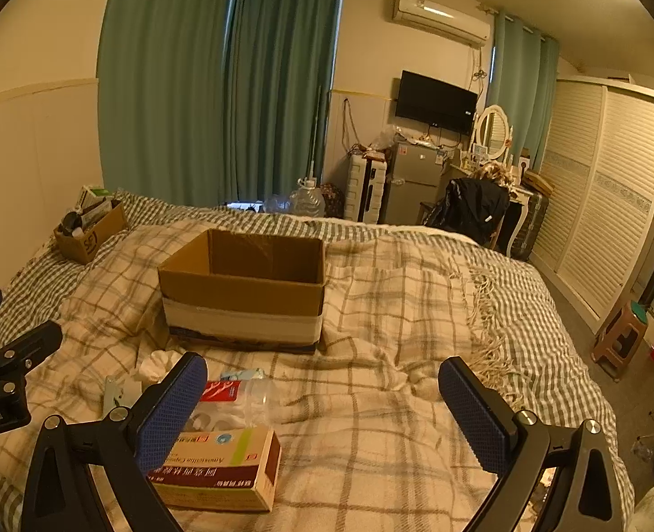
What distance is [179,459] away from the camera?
159mm

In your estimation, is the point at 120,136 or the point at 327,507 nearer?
the point at 327,507

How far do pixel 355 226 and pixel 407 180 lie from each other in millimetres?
1526

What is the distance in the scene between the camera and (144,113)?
3.473 feet

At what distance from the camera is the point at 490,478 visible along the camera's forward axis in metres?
0.214

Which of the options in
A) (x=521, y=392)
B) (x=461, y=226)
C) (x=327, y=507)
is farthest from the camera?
(x=461, y=226)

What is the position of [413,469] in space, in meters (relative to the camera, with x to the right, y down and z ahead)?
(0.078, 0.180, 0.190)

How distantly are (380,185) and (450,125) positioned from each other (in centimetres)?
96.5

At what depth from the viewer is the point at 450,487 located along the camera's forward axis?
0.571 ft

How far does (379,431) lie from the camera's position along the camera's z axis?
23.7 centimetres

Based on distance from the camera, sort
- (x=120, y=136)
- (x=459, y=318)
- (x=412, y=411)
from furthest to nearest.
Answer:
(x=120, y=136), (x=459, y=318), (x=412, y=411)

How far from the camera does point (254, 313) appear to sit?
1.122 ft

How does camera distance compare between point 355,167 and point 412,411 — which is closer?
point 412,411

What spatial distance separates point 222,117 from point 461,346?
2.448m

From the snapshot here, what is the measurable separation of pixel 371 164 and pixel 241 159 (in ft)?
3.983

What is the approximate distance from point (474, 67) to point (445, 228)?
179.0 cm

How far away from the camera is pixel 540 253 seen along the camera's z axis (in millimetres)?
2176

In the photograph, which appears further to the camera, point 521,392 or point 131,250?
point 131,250

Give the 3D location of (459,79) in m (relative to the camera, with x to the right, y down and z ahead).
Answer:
(1.214, -1.718, 1.919)

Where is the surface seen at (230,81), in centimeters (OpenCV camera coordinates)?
(-80.2, -156.4, 187.2)

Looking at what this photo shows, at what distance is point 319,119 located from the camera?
220.0 cm

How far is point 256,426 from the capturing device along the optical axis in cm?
21.2

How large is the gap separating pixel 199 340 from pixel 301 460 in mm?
235
